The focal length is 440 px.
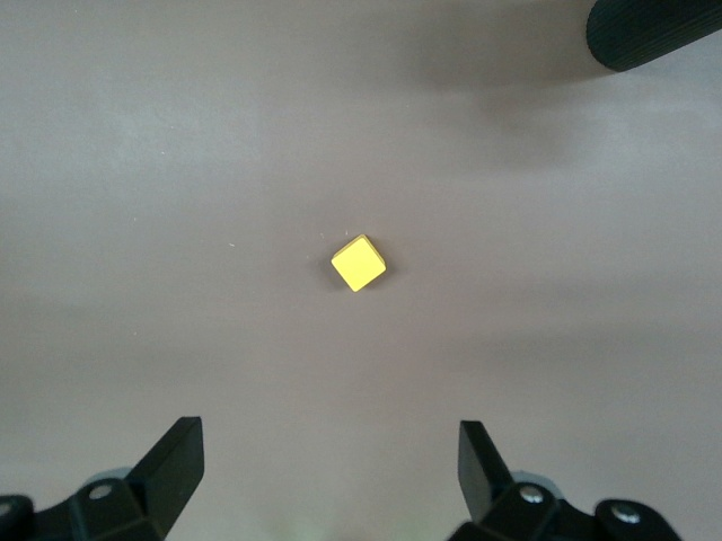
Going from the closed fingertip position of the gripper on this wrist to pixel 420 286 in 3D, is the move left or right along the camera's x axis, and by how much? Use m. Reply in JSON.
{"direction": "right", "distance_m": 0.086}

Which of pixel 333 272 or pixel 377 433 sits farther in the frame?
pixel 377 433

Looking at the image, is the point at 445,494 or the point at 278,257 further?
the point at 445,494

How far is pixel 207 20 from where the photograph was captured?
526 mm

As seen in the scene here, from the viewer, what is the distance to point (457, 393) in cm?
61.4

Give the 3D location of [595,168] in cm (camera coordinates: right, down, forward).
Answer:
(29.5, -13.2, 55.3)

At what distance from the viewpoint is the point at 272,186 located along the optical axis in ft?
1.846

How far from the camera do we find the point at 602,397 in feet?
2.006

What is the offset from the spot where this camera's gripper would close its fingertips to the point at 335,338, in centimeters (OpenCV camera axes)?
(-2.8, 3.2, 43.7)

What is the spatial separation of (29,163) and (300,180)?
0.354 m

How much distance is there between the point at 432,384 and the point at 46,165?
1.939 feet

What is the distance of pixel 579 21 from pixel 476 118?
0.164 m

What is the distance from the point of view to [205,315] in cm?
59.7

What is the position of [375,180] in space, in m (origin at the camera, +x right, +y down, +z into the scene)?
(0.014, -0.117, 0.559)

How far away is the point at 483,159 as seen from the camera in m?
0.552

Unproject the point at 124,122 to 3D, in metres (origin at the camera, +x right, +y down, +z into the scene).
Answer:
(-0.304, -0.191, 0.550)

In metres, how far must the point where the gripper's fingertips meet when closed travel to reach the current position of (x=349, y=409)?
0.477

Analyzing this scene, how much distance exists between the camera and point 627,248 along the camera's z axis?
22.47 inches

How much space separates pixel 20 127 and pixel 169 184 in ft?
0.656

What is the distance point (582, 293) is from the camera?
0.583m

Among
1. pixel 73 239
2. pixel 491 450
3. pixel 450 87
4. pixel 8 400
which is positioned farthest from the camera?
pixel 8 400

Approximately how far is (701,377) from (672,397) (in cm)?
4.6

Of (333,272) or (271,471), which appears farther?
(271,471)

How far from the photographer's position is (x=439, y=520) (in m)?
0.655

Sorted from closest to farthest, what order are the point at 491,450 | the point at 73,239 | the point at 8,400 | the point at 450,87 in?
the point at 491,450, the point at 450,87, the point at 73,239, the point at 8,400

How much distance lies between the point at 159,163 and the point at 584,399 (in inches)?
25.99

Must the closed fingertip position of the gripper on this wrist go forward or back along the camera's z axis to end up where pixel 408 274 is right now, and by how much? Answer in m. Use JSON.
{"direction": "forward", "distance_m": 0.418}
